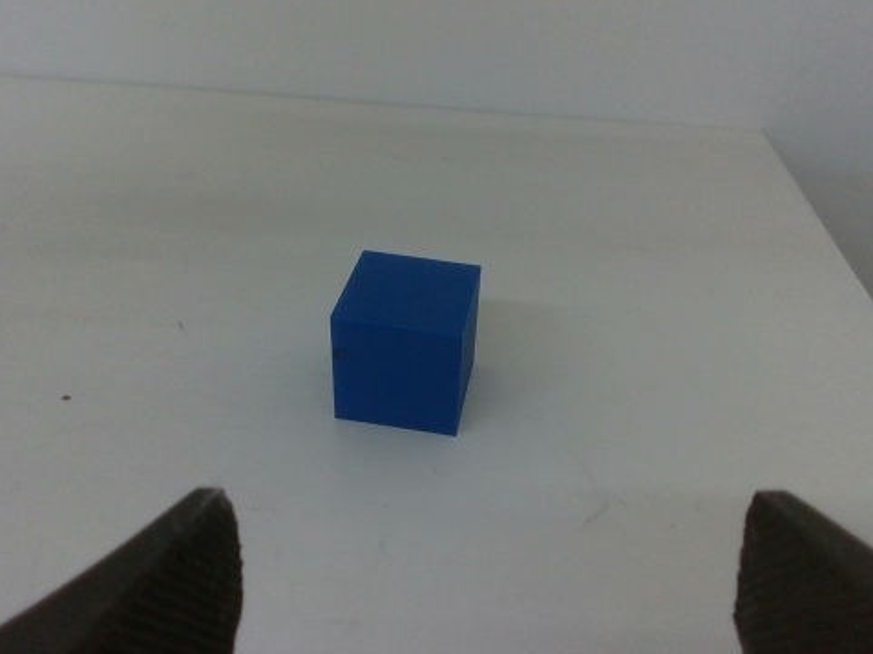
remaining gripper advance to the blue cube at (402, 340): 18 cm
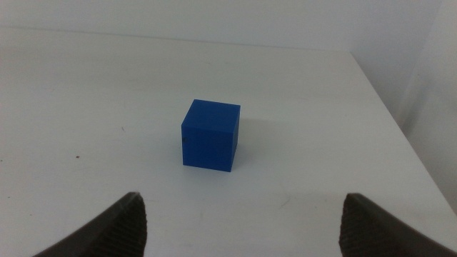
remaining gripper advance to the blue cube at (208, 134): 18 cm
